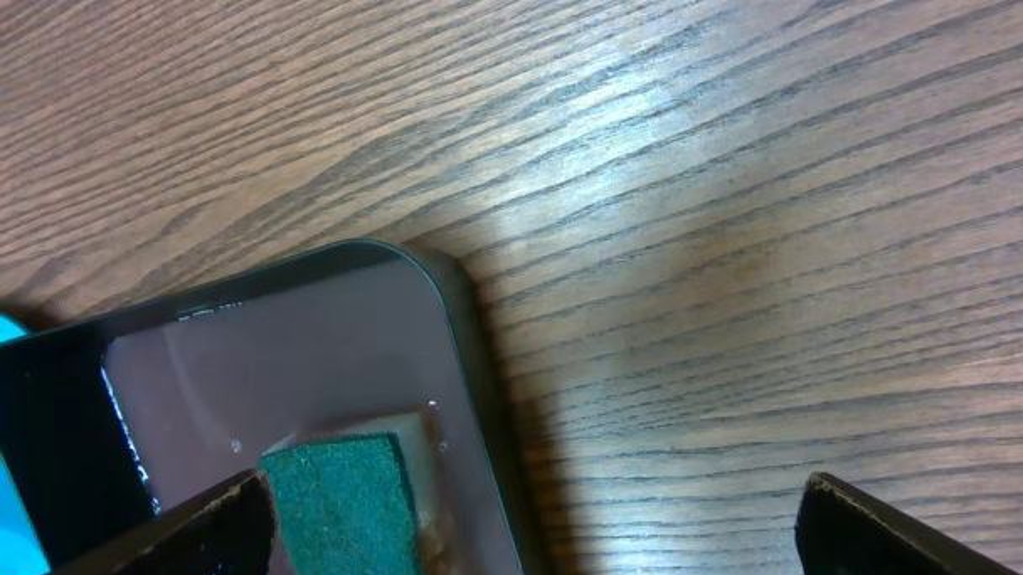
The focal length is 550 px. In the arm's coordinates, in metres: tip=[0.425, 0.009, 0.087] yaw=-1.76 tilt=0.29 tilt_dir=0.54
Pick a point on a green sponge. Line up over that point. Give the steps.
Green sponge: pixel (339, 481)
Spot straight below the gripper: (589, 347)
Error right in the image ≈ -0.073 m
Error up in the image ≈ -0.037 m
Image right, in the arm's axes = (cos(yaw), sin(yaw)) = (cos(-1.76), sin(-1.76)) = (-0.188, -0.982)
Image up, in the arm's axes = (-sin(yaw), cos(yaw)) = (0.982, -0.188)
Move = error right * image right + error up * image up = -0.073 * (-0.188, -0.982) + (-0.037) * (0.982, -0.188) = (-0.023, 0.079) m
New position = tip + move = (0.425, 0.009) + (-0.023, 0.079) = (0.402, 0.088) m
Distance to move = sqrt((-0.023)^2 + 0.079^2) = 0.082 m
Lined up to begin with (within 0.02 m)? 0.082 >= 0.02, so no
